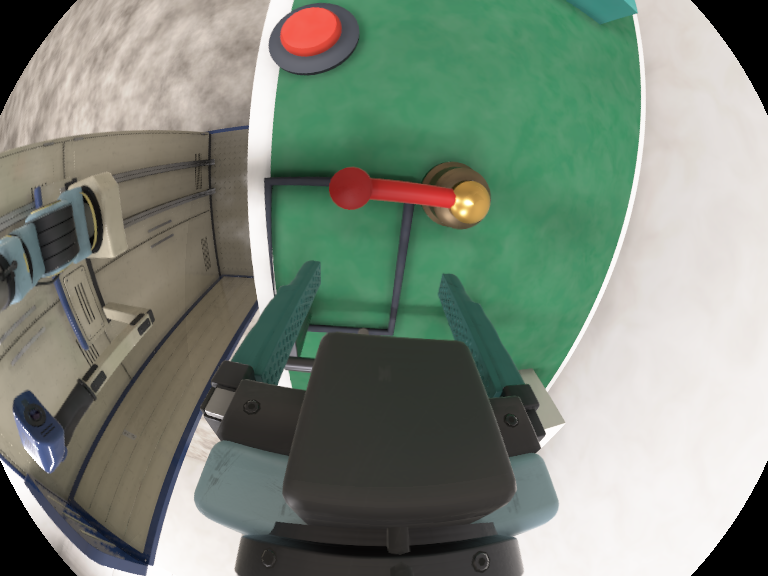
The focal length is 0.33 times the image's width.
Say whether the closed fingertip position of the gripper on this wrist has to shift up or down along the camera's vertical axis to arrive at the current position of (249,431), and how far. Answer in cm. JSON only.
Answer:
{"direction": "down", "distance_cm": 4.0}

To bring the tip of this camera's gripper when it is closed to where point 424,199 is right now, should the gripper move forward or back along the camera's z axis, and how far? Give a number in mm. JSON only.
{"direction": "forward", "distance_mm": 139}

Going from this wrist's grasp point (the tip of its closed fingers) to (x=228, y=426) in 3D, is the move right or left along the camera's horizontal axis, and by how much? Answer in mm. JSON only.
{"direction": "left", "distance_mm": 35}

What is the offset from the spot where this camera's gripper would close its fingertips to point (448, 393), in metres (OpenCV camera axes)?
(0.013, 0.024, -0.130)

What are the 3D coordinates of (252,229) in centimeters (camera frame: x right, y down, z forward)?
(-23.9, -10.6, 41.0)

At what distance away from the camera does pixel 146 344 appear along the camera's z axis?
589 millimetres

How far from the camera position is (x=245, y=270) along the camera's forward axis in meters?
1.18

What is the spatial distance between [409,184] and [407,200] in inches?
0.83

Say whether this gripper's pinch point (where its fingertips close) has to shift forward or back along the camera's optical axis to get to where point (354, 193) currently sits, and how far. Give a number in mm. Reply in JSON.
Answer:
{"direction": "forward", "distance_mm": 119}

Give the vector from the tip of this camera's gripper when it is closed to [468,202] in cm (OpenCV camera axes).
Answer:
(11.2, -10.5, 13.8)

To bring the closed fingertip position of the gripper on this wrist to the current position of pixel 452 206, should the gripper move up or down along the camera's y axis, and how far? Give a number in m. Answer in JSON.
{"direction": "up", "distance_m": 0.101}

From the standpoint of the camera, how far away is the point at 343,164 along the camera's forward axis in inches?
14.16

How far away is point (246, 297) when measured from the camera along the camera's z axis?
101.9 centimetres

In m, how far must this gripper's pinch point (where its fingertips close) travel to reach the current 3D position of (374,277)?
0.29

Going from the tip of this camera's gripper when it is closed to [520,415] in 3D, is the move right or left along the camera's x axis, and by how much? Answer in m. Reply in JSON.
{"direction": "right", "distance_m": 0.040}

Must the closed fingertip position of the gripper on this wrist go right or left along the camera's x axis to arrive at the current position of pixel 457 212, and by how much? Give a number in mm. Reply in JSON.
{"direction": "right", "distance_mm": 100}

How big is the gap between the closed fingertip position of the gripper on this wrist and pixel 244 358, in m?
0.11

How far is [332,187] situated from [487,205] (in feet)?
0.67

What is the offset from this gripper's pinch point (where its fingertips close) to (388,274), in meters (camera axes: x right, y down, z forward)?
(0.010, -0.018, 0.287)

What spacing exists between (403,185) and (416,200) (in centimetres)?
2.6
